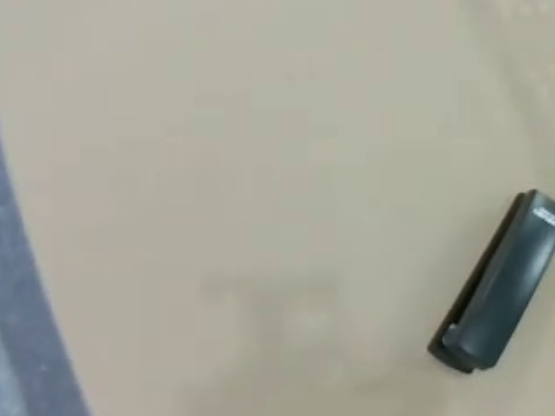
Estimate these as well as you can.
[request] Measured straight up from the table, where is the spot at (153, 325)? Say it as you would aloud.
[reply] zero centimetres
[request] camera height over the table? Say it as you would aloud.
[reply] forty-one centimetres
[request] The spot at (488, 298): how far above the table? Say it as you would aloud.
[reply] five centimetres
